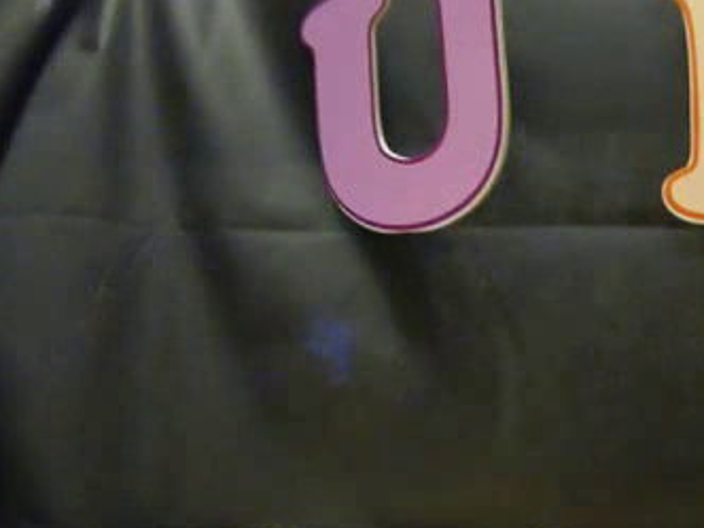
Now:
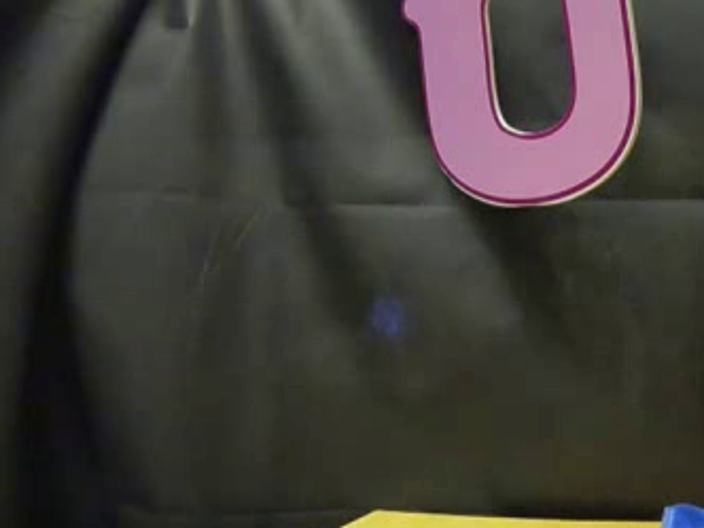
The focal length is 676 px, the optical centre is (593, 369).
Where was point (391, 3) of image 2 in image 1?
[291, 24]
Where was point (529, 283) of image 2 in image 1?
[409, 309]
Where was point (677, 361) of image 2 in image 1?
[552, 390]
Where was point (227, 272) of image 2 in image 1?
[122, 295]
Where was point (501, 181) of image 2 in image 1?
[381, 206]
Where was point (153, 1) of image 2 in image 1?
[71, 22]
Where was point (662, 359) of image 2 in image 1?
[537, 388]
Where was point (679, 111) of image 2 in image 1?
[562, 132]
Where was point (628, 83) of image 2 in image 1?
[497, 105]
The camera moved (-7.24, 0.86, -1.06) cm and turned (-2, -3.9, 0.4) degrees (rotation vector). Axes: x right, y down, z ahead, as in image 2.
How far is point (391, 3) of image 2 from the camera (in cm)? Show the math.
Match in image 1: (291, 24)
Lens distortion: too large to triangulate
Depth by eye ≈ 63.1 cm
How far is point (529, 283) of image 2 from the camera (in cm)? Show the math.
Match in image 1: (409, 309)
Lens distortion: too large to triangulate
Depth by eye ≈ 63.6 cm
